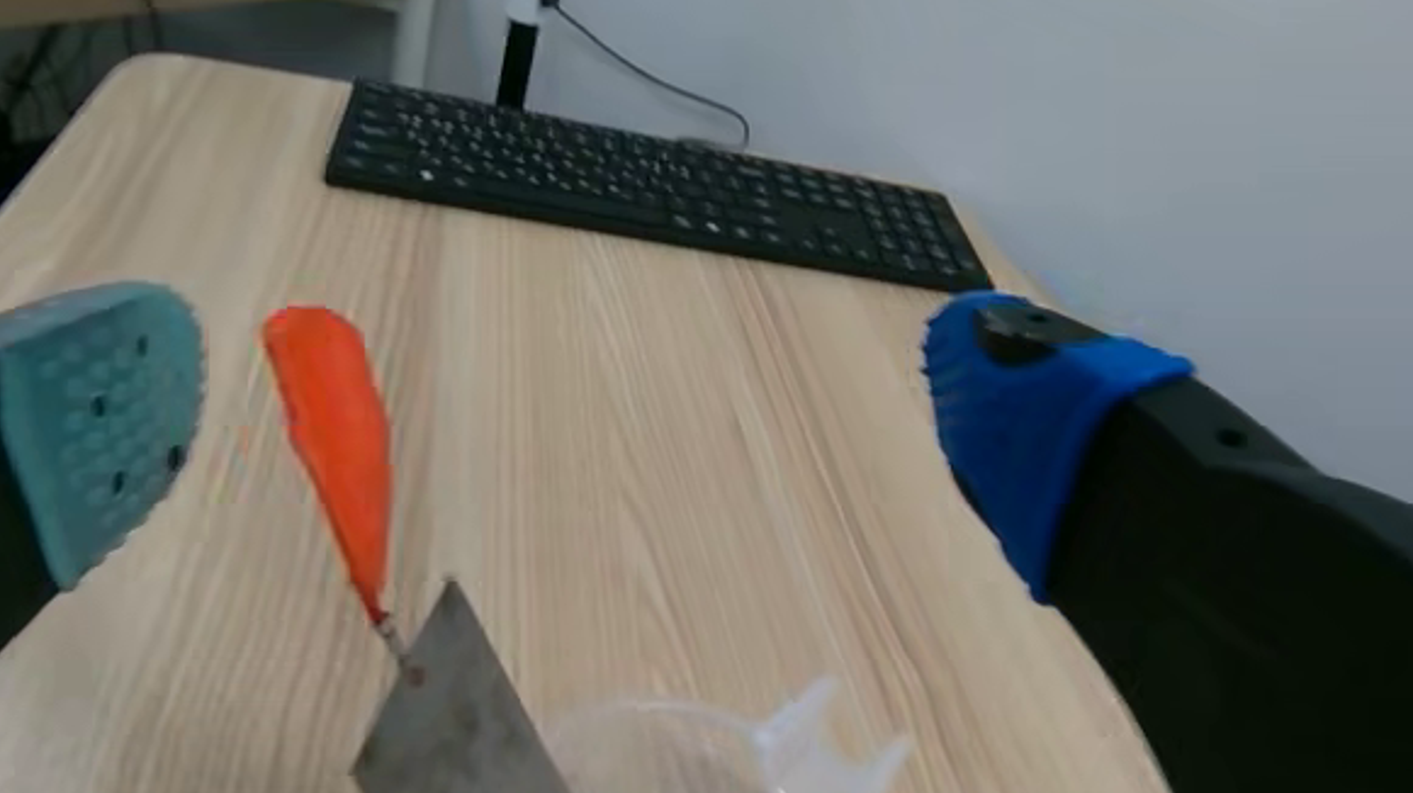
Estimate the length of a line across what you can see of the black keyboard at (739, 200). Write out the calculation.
Actual span ≈ 41.5 cm
Edges: (339, 131), (969, 241)
Span in pixels = √((969 − 339)² + (241 − 131)²) = 640 px
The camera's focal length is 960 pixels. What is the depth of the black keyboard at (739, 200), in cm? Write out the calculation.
Depth = focal length × actual span ÷ span in pixels = 960 × 41.5 ÷ 640 = 62.2 cm
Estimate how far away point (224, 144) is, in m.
0.541
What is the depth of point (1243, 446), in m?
0.077
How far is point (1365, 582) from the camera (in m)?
0.061
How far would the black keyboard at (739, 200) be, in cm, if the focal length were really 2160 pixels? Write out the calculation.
Depth = focal length × actual span ÷ span in pixels = 2160 × 41.5 ÷ 640 = 140.1 cm
